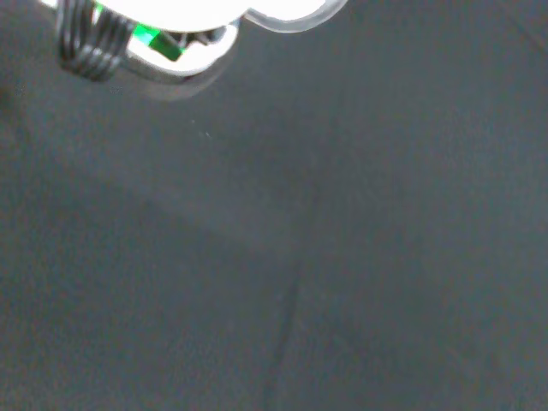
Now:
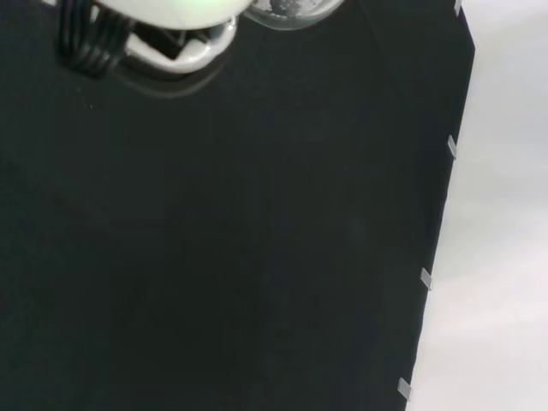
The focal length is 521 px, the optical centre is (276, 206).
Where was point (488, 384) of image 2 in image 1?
out of view
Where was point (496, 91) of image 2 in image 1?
out of view
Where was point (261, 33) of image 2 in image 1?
[353, 22]
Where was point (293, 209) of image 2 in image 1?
[434, 188]
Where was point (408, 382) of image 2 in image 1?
out of view
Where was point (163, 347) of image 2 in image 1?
[329, 351]
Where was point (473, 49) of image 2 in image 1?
out of view
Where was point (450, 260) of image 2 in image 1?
out of view
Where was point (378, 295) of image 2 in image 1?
out of view
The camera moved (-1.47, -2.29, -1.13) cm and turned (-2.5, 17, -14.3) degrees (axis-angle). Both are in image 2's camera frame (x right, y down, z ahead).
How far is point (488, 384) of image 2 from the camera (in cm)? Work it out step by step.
Same point in image 1: out of view, so can't triangulate
Estimated depth ≈ 68.6 cm
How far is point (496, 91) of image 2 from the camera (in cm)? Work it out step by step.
Same point in image 1: out of view, so can't triangulate
Estimated depth ≈ 92.3 cm
